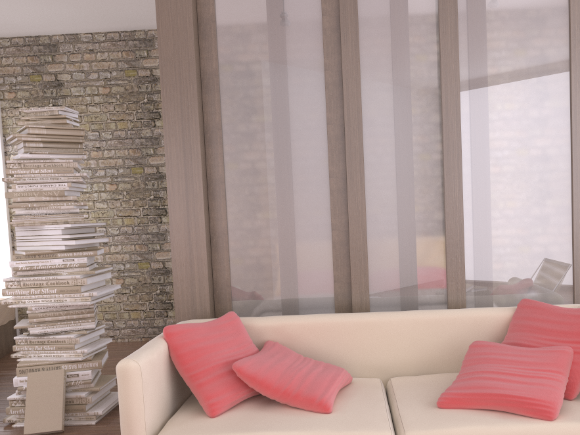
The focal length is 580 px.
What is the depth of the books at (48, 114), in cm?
394.6
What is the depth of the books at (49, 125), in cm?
394.7
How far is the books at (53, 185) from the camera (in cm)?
396.0
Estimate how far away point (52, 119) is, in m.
3.948
